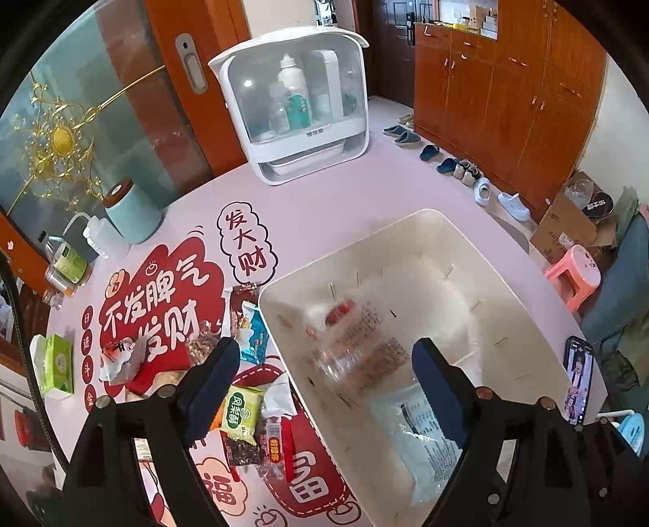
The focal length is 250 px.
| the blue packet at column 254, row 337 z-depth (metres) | 0.302 |
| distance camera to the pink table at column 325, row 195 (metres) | 0.455 |
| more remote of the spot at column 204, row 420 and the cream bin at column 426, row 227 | cream bin at column 426, row 227 |
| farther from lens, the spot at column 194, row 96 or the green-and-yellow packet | spot at column 194, row 96 |
